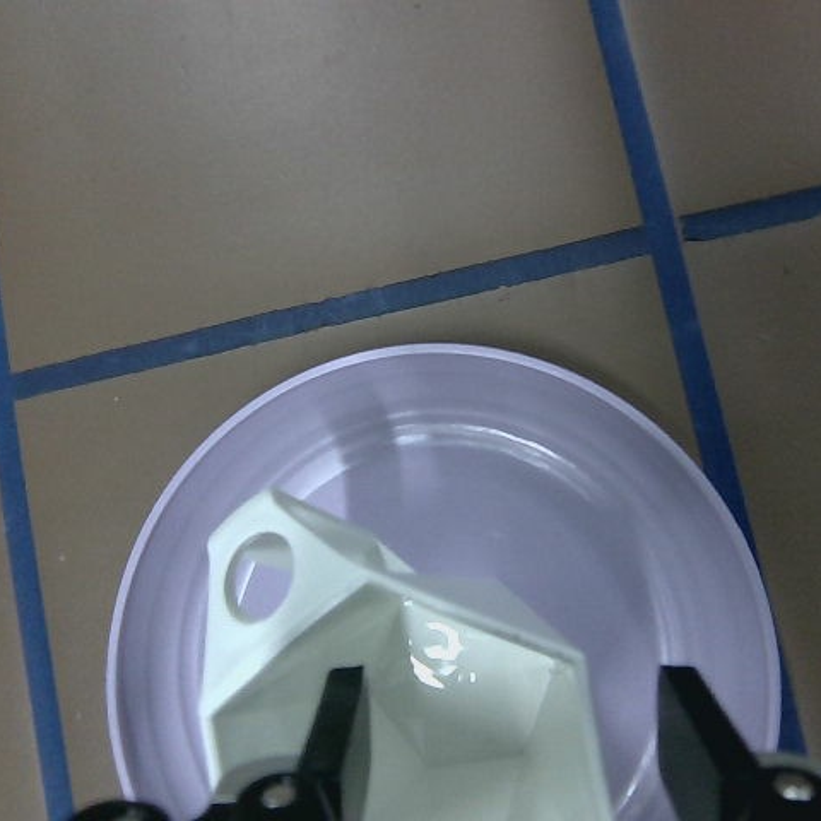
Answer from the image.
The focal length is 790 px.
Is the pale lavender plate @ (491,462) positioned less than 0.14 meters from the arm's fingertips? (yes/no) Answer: yes
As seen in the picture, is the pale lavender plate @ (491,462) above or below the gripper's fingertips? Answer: above
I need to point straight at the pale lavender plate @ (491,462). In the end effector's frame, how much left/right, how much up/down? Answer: left by 0.003 meters, up by 0.031 meters
